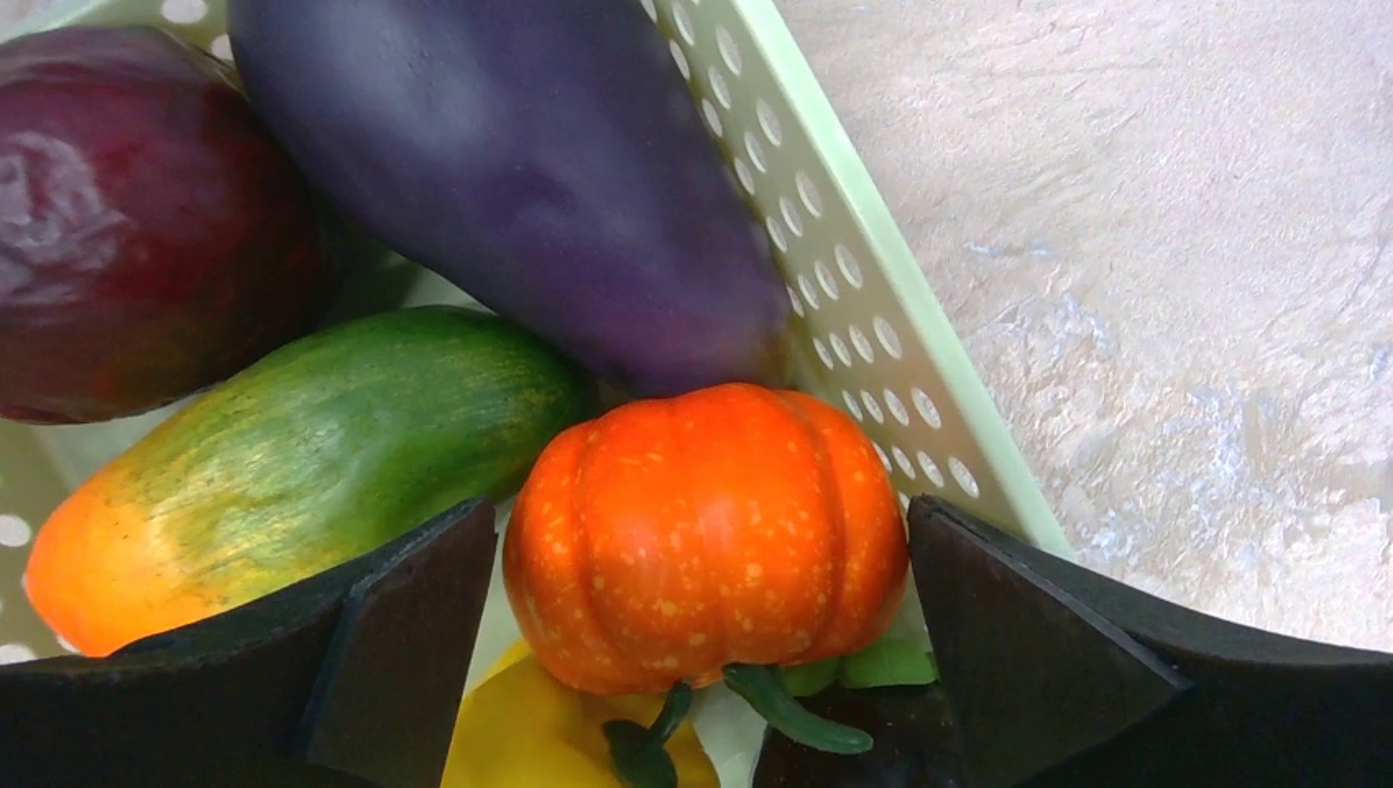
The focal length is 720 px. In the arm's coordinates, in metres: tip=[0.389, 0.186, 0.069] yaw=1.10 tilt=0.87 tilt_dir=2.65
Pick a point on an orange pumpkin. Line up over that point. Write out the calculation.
Orange pumpkin: at (708, 545)
Spot straight below the gripper: (700, 530)
Gap right in the picture ≈ 0.001 m
Gap up in the picture ≈ 0.002 m
Picture right, in the arm's axes = (cos(yaw), sin(yaw)) = (cos(1.10), sin(1.10)) = (0.454, 0.891)
Picture up, in the arm's axes = (-sin(yaw), cos(yaw)) = (-0.891, 0.454)
Move = gap right × picture right + gap up × picture up = 0.001 × (0.454, 0.891) + 0.002 × (-0.891, 0.454) = (-0.001, 0.002) m
Target = tip + move = (0.389, 0.186) + (-0.001, 0.002) = (0.388, 0.188) m
Length of the move = √((-0.001)² + 0.002²) = 0.002 m
Lined up to begin with (within 0.02 m)? 0.002 < 0.02, so yes
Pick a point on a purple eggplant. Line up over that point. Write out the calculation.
Purple eggplant: at (490, 123)
Spot straight below the gripper: (700, 530)
Gap right in the picture ≈ -0.037 m
Gap up in the picture ≈ 0.075 m
Picture right, in the arm's axes = (cos(yaw), sin(yaw)) = (cos(1.10), sin(1.10)) = (0.454, 0.891)
Picture up, in the arm's axes = (-sin(yaw), cos(yaw)) = (-0.891, 0.454)
Move = gap right × picture right + gap up × picture up = -0.037 × (0.454, 0.891) + 0.075 × (-0.891, 0.454) = (-0.084, 0.001) m
Target = tip + move = (0.389, 0.186) + (-0.084, 0.001) = (0.305, 0.187) m
Length of the move = √((-0.084)² + 0.001²) = 0.084 m
Lined up to begin with (within 0.02 m)? 0.084 ≥ 0.02, so no
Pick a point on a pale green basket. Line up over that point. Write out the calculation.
Pale green basket: at (882, 357)
Spot straight below the gripper: (700, 530)
Gap right in the picture ≈ 0.036 m
Gap up in the picture ≈ 0.034 m
Picture right, in the arm's axes = (cos(yaw), sin(yaw)) = (cos(1.10), sin(1.10)) = (0.454, 0.891)
Picture up, in the arm's axes = (-sin(yaw), cos(yaw)) = (-0.891, 0.454)
Move = gap right × picture right + gap up × picture up = 0.036 × (0.454, 0.891) + 0.034 × (-0.891, 0.454) = (-0.014, 0.048) m
Target = tip + move = (0.389, 0.186) + (-0.014, 0.048) = (0.375, 0.234) m
Length of the move = √((-0.014)² + 0.048²) = 0.050 m
Lined up to begin with (within 0.02 m)? 0.050 ≥ 0.02, so no
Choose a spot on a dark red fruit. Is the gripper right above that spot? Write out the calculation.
Dark red fruit: at (171, 271)
Spot straight below the gripper: (700, 530)
Gap right in the picture ≈ -0.100 m
Gap up in the picture ≈ 0.050 m
Picture right, in the arm's axes = (cos(yaw), sin(yaw)) = (cos(1.10), sin(1.10)) = (0.454, 0.891)
Picture up, in the arm's axes = (-sin(yaw), cos(yaw)) = (-0.891, 0.454)
Move = gap right × picture right + gap up × picture up = -0.100 × (0.454, 0.891) + 0.050 × (-0.891, 0.454) = (-0.090, -0.066) m
Target = tip + move = (0.389, 0.186) + (-0.090, -0.066) = (0.299, 0.120) m
Length of the move = √((-0.090)² + (-0.066)²) = 0.112 m
Lined up (within 0.02 m)? 0.112 ≥ 0.02, so no
